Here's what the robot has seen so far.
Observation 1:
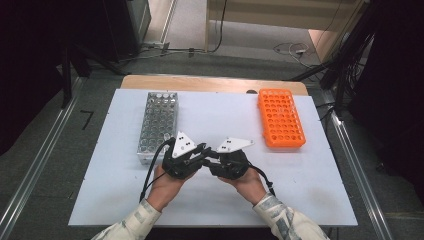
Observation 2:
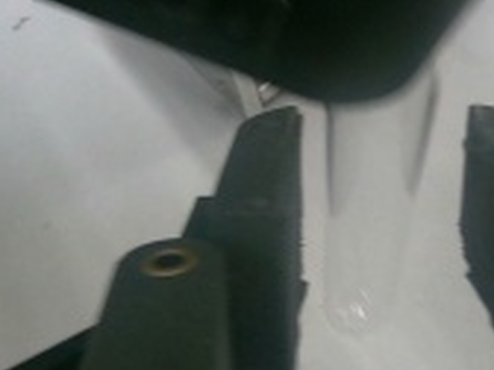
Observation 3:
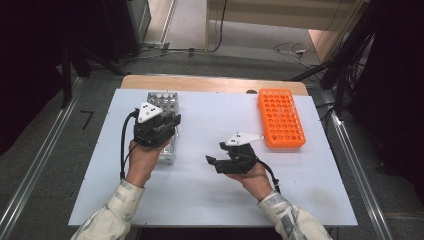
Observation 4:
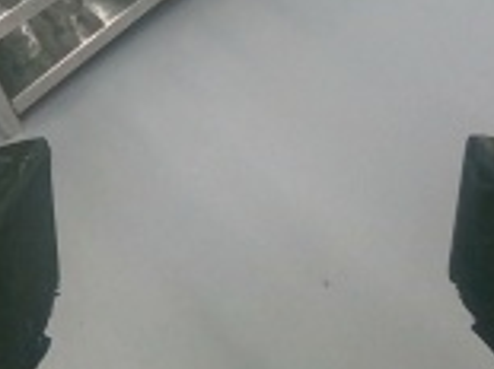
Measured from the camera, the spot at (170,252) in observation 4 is 0.198m away.
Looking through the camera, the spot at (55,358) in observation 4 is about 0.182m away.
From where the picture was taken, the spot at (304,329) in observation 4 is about 0.182m away.
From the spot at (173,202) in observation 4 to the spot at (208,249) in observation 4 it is 0.020m.
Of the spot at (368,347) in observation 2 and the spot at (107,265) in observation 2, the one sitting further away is the spot at (107,265) in observation 2.
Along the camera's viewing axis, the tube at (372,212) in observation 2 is 0.199m out.
